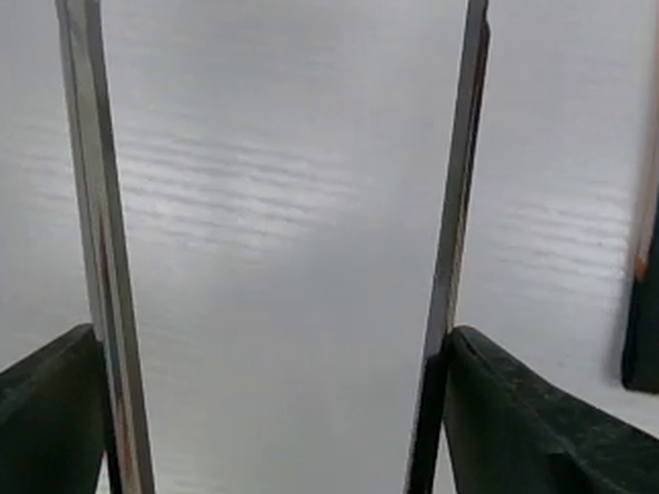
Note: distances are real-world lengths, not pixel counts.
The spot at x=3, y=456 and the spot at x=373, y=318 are 154 millimetres apart.
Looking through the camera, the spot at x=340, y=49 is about 247 millimetres away.
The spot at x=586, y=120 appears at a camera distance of 247 millimetres.
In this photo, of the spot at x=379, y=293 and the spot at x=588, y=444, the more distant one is the spot at x=379, y=293.
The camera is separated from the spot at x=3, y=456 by 102 millimetres.
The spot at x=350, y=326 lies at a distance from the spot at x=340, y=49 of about 86 millimetres.
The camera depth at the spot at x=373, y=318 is 246 millimetres.
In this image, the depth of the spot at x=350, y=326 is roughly 246 millimetres.
